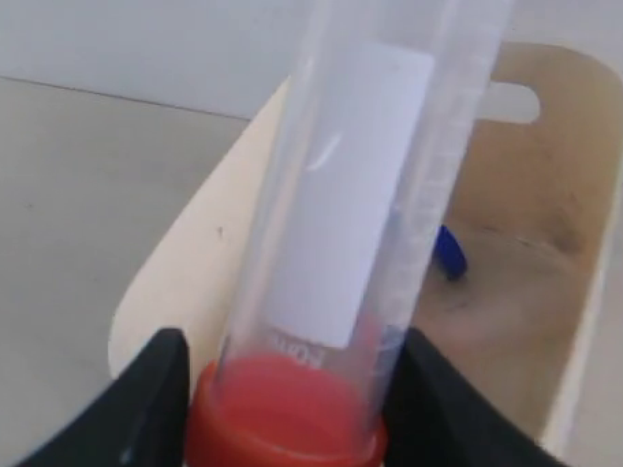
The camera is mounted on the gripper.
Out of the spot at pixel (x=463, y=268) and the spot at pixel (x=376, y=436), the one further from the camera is the spot at pixel (x=463, y=268).
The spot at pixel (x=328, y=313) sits 0.098 m from the camera.
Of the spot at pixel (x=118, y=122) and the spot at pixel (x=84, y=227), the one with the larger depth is the spot at pixel (x=118, y=122).
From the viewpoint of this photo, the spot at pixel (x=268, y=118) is 0.367 m away.
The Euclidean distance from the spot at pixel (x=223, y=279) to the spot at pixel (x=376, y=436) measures 0.255 m.
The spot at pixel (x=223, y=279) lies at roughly 0.355 m from the camera.
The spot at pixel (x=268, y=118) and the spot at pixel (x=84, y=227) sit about 0.262 m from each other.
